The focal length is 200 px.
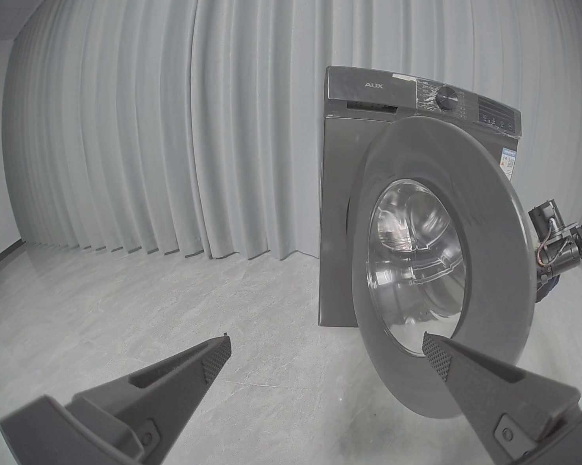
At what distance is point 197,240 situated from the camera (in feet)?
4.115

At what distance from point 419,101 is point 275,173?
2.370ft

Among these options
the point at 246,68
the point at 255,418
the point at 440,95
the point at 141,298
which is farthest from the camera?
the point at 141,298

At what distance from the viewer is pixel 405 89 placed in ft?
1.218

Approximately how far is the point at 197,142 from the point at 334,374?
1.145 metres

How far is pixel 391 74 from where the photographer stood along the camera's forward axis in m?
0.368

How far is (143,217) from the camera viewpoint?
4.043 feet

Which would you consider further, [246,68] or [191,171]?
[191,171]

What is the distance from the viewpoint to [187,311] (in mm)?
856

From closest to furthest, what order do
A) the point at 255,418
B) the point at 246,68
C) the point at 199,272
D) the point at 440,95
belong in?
the point at 440,95 < the point at 255,418 < the point at 246,68 < the point at 199,272

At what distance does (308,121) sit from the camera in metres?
0.883

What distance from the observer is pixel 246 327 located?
0.777 metres

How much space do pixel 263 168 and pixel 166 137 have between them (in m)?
0.561

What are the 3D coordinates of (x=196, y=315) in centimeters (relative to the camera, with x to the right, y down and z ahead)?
(-42.5, 35.8, 84.0)

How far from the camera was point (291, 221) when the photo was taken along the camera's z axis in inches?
44.99

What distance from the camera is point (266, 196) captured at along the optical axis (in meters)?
1.082

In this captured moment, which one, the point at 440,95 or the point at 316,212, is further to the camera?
the point at 316,212

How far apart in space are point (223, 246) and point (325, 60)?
1130 mm

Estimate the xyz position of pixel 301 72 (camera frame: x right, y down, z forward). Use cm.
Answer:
(2.4, -74.4, 80.8)

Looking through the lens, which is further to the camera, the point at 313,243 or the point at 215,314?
the point at 313,243

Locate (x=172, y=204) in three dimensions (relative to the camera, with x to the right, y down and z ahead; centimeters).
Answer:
(-68.3, -15.7, 111.4)

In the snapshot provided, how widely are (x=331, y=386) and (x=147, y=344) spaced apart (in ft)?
2.351

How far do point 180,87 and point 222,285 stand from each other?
3.378 feet
